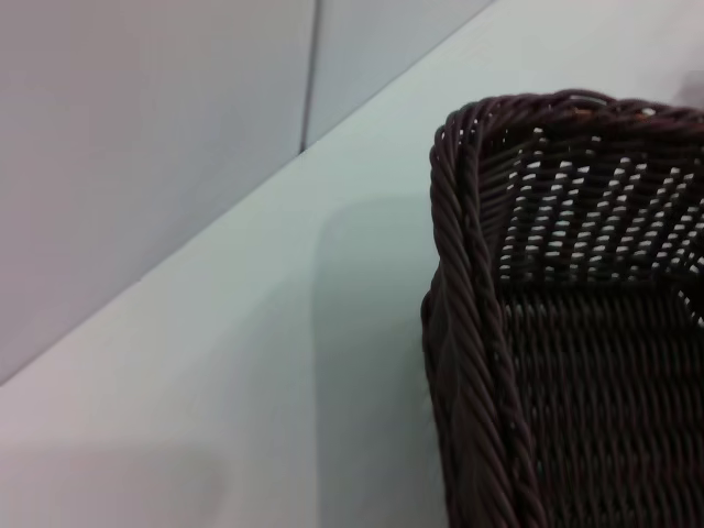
Q: In three-dimensional space, how far apart are pixel (285, 172) and pixel (419, 477)?
[1] 37.3 centimeters
[2] 19.2 centimeters
A: 2
Q: Is pixel (371, 392) more than 20 centimeters from where the picture was taken?
[1] Yes
[2] No
A: 1
Q: I'm wondering how far pixel (229, 154) is from pixel (371, 392).
[1] 14.3 centimeters
[2] 4.6 centimeters
[3] 8.1 centimeters
A: 1
Q: From the camera, how far is pixel (285, 172)?
[1] 84.0 centimeters
[2] 40.3 centimeters
A: 2
